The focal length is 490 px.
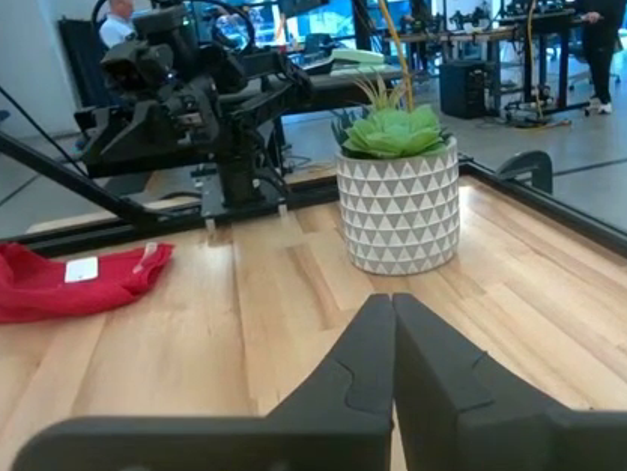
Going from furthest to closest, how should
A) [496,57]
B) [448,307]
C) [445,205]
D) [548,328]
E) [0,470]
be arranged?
[496,57] > [445,205] > [448,307] > [548,328] > [0,470]

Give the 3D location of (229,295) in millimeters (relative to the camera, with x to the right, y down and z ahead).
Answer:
(-89, 64, 533)

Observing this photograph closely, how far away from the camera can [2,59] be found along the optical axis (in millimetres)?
5156

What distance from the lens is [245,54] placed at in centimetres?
70.8

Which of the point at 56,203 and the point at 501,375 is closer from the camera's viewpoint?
the point at 501,375

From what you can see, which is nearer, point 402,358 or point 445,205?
point 402,358

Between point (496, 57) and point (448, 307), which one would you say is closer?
point (448, 307)

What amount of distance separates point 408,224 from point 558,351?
0.178 meters

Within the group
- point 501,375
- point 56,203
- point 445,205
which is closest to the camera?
point 501,375

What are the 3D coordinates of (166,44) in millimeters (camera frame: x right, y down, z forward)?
(-173, -226, 584)

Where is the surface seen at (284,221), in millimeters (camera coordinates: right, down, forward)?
(-39, -20, 707)

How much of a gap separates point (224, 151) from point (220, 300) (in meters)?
0.255

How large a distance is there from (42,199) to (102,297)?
13.422 feet

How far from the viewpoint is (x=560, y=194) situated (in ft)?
9.128

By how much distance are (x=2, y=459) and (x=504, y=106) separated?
16.333 ft

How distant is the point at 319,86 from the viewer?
0.828 metres

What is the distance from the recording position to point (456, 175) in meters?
0.491

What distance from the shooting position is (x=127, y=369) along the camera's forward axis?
43.8 cm

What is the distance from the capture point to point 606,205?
2554 millimetres

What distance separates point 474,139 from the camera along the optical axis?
4.152 meters

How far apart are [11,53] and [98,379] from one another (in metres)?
5.889

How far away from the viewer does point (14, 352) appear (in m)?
0.491

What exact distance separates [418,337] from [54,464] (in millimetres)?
58
